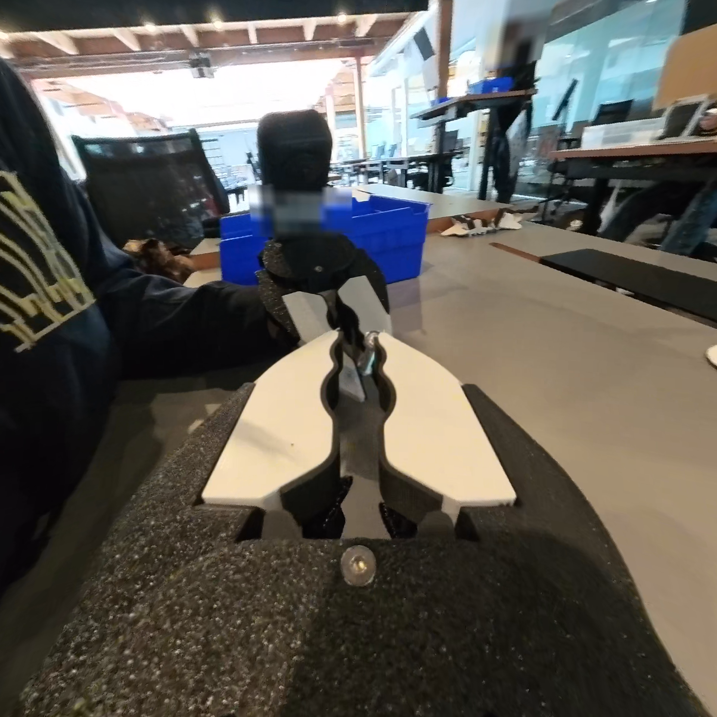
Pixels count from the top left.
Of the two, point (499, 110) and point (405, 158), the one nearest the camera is point (499, 110).
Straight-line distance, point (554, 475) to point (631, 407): 212 mm.
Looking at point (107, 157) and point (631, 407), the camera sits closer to point (631, 407).
